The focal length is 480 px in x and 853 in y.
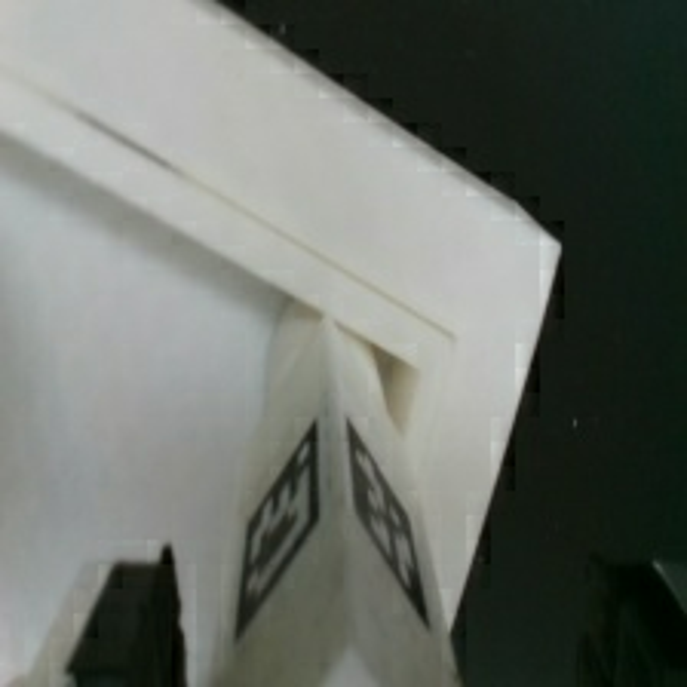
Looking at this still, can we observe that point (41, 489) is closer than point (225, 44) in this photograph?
No

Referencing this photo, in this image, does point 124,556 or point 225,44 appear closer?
point 225,44

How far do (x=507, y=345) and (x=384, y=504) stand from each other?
5.7cm

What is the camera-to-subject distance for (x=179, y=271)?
0.138 metres

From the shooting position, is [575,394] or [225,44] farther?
[575,394]

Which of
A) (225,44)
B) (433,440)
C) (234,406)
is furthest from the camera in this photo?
(234,406)

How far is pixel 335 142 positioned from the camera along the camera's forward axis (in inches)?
4.29

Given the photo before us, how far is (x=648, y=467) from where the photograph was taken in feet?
0.559

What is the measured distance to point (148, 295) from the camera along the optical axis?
0.138 meters

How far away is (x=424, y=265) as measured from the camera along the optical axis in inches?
4.60

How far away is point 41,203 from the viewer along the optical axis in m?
0.130

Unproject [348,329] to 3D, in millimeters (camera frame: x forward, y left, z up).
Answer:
(120, 0, 1)

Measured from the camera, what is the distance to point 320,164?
0.110 metres

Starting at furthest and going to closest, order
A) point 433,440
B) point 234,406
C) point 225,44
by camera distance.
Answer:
point 234,406, point 433,440, point 225,44

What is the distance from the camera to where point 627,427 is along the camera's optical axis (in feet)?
0.545

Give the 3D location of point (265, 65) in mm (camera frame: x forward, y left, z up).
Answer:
(104, 18, 33)

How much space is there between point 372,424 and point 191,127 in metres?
0.054

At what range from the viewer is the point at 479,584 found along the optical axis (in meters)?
0.174

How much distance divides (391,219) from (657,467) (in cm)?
12.1

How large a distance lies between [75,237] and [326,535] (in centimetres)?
10.3

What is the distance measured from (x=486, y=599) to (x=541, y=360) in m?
0.054

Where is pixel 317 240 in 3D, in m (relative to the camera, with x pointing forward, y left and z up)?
(0.113, 0.007, 0.013)
